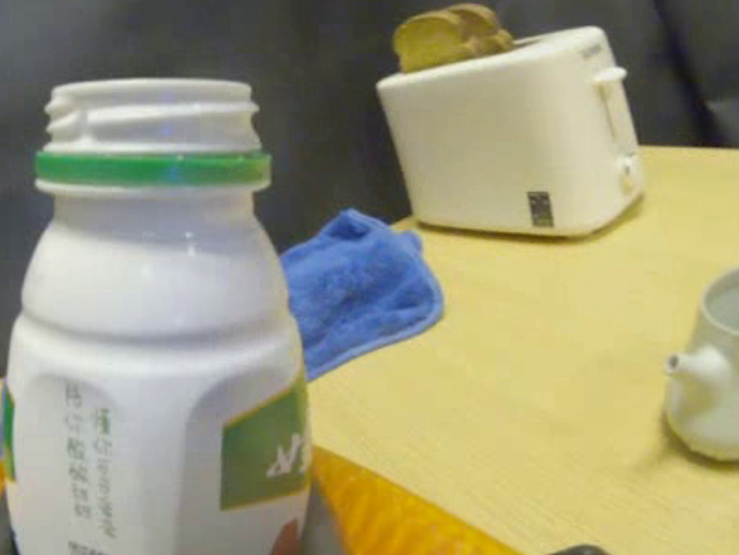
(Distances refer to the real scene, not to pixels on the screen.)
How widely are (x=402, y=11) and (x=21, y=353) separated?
62.6cm

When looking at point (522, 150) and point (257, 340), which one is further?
point (522, 150)

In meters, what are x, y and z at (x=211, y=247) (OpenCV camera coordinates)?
(-0.024, -0.005, 0.086)

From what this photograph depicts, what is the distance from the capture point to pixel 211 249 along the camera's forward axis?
86 millimetres

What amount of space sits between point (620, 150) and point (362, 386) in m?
0.31

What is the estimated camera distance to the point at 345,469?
0.13 m

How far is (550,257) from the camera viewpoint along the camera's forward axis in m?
0.45

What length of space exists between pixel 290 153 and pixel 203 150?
508mm

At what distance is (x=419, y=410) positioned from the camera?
1.012ft

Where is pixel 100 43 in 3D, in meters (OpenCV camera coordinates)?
(-0.234, -0.244, 0.456)

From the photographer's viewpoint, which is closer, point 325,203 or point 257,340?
point 257,340

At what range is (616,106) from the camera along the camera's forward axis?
456 mm

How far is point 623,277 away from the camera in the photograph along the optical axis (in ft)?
1.24

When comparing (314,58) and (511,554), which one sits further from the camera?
(314,58)

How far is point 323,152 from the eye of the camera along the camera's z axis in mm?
592

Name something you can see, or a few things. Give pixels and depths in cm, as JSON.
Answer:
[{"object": "white bottle", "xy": [150, 389], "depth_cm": 7.8}]

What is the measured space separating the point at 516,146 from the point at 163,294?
0.43m

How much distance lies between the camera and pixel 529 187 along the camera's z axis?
47.4 cm
